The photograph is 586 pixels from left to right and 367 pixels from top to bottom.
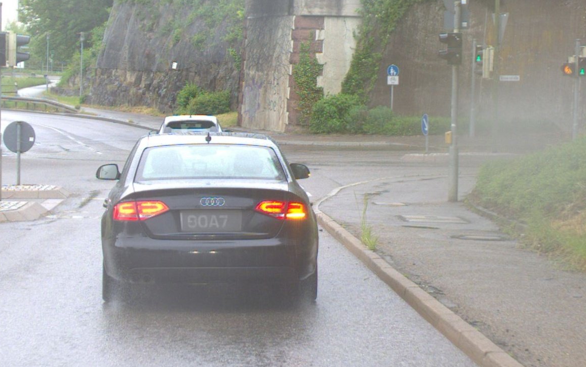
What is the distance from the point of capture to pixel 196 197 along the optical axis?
1302 centimetres

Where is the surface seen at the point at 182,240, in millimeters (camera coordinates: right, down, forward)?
(-832, 421, 12954)

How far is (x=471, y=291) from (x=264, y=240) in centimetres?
254

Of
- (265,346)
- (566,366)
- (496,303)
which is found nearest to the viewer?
(566,366)

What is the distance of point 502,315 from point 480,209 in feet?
49.5

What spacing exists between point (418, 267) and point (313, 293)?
4311mm

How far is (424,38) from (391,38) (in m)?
1.42

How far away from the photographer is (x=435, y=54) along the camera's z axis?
63.0m

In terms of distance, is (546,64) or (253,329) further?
(546,64)

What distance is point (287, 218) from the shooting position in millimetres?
13149

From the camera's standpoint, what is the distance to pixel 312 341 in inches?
503

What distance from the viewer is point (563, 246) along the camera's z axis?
19.0 m

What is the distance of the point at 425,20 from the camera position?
63.3 meters

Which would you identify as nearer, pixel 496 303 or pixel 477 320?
pixel 477 320

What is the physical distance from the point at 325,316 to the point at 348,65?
51327 mm

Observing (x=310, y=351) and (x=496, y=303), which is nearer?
(x=310, y=351)

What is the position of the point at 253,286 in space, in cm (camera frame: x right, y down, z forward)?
(-30, 77, 1305)

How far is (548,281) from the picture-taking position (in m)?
16.1

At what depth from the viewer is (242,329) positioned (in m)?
12.8

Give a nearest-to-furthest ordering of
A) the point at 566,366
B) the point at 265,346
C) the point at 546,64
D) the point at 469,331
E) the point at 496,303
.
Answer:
the point at 566,366 < the point at 469,331 < the point at 265,346 < the point at 496,303 < the point at 546,64

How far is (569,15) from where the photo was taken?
199 feet

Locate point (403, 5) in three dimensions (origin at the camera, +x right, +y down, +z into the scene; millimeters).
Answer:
(4082, -6513, 63673)

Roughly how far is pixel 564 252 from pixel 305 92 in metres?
46.1
